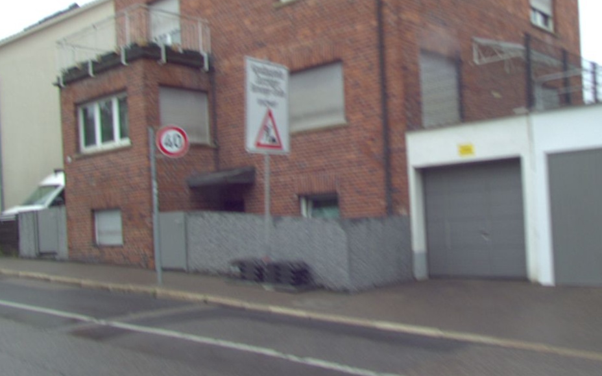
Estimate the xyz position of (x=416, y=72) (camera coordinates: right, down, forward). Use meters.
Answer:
(2.31, -2.22, 12.82)

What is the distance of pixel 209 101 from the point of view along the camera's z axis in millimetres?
16291

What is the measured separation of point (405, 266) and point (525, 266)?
86.0 inches

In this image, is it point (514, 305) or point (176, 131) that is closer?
point (514, 305)

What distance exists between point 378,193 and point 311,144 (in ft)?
6.83

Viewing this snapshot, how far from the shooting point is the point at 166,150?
49.8 ft

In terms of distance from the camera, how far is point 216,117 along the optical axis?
1624 centimetres

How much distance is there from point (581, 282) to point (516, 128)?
2.69 meters

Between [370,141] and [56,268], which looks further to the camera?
[56,268]

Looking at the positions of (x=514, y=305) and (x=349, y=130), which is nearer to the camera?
(x=514, y=305)

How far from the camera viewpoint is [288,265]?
11210 millimetres

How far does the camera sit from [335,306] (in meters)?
9.95

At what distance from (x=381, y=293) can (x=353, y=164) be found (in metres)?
3.24

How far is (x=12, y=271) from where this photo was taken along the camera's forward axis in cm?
1587

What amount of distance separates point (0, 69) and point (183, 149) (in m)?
13.3

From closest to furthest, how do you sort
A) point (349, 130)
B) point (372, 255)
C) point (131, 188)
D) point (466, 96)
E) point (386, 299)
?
point (386, 299), point (372, 255), point (349, 130), point (466, 96), point (131, 188)

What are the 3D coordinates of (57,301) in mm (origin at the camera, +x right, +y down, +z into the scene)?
(-4233, 1932, 11402)

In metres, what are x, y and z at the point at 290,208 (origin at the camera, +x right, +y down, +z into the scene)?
(-0.22, 0.45, 14.51)

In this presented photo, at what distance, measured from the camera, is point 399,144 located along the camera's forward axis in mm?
12494

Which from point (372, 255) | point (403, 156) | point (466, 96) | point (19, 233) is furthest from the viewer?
point (19, 233)

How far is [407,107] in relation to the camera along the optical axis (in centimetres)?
1248

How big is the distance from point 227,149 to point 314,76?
3.12 meters

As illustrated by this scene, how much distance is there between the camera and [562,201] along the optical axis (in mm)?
10341
